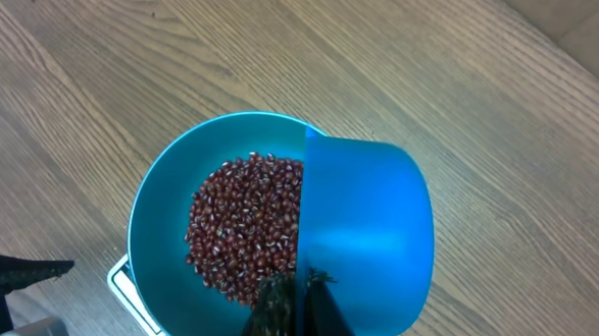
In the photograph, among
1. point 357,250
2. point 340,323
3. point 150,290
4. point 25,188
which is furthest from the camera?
point 25,188

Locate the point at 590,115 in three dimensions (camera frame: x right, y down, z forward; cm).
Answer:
(28.6, -5.2, 31.8)

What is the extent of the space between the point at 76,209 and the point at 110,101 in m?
0.11

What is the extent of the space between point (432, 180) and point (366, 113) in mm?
91

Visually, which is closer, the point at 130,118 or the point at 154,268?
the point at 154,268

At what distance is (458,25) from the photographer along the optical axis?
0.34 m

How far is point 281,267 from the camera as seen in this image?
0.859ft

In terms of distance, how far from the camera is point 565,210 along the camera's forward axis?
1.006 ft

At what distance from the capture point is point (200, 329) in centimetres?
23.0

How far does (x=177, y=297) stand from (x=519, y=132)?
1.118ft

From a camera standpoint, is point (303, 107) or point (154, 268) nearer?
point (154, 268)

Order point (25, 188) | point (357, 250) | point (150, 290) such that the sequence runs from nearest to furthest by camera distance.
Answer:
point (357, 250) → point (150, 290) → point (25, 188)

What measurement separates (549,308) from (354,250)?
0.31 metres

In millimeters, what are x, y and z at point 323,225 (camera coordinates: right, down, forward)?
(7, 16, 94)

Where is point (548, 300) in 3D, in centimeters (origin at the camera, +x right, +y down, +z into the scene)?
(22.9, 12.3, 29.6)

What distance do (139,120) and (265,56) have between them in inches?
5.70

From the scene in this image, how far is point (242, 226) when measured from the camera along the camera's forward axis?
0.27 m

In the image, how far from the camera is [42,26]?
359mm

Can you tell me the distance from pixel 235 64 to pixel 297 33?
7.3 centimetres

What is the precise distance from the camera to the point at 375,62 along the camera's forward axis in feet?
1.10

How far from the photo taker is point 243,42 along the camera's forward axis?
346 mm

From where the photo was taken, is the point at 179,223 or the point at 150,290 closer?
the point at 150,290

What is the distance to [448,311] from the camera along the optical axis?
0.983 ft
